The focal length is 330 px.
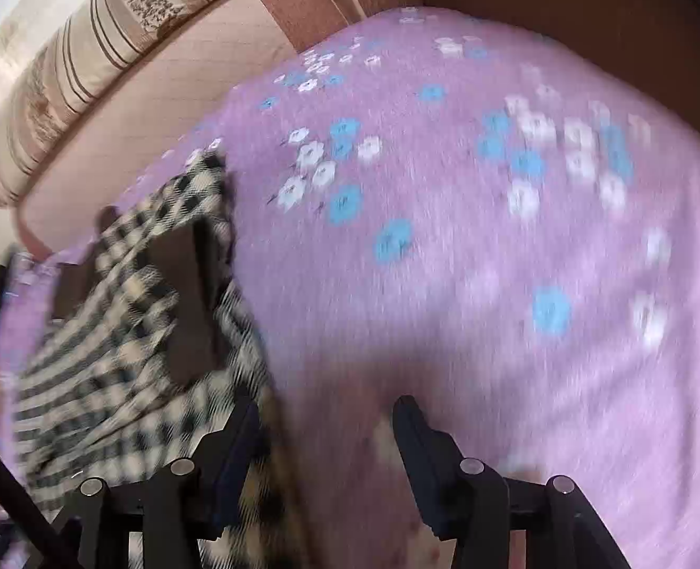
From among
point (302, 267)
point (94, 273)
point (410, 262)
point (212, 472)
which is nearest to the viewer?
point (212, 472)

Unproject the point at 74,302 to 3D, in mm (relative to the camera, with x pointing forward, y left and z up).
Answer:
(296, 343, -12)

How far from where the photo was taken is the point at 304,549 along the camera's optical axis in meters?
0.101

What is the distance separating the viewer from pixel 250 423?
97 mm

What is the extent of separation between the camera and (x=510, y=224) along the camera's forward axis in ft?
0.458

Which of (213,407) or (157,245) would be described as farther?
(157,245)

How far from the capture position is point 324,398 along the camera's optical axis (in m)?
0.135

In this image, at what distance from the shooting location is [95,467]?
0.169 metres

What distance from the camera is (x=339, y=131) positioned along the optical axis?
0.229m

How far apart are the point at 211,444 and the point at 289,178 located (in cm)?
19.1

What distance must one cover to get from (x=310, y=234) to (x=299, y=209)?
0.025 meters

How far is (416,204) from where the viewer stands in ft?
0.547

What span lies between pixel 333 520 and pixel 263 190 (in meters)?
0.217

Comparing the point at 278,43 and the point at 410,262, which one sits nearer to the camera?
the point at 410,262

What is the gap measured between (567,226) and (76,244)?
76.5cm

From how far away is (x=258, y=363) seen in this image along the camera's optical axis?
0.157m

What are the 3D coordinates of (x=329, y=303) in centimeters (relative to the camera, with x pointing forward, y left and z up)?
(15.8, 1.0, -0.9)

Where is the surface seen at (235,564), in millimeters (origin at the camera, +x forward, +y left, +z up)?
(104, 53, -133)

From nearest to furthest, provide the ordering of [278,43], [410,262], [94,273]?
1. [410,262]
2. [94,273]
3. [278,43]

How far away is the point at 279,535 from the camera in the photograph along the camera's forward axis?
0.108 meters

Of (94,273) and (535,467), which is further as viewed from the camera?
(94,273)

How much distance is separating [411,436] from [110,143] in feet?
2.023

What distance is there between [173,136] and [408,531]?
590 mm
